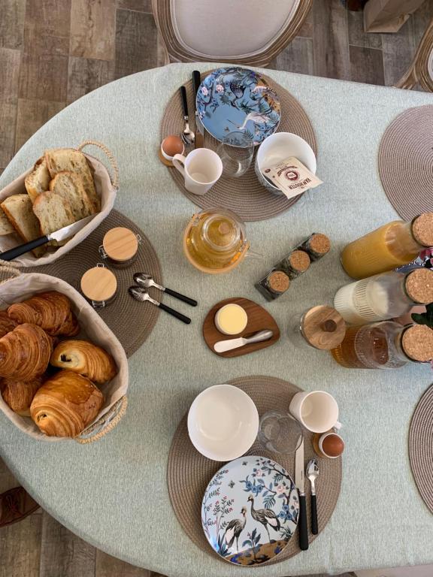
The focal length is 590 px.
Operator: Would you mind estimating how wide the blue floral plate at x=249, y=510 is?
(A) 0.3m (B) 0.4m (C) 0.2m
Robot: C
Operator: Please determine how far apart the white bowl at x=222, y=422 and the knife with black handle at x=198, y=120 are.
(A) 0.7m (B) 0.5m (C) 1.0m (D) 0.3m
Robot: A
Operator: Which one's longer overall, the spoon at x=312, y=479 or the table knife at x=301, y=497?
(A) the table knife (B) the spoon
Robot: A
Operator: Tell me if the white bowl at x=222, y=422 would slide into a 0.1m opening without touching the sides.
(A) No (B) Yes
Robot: A
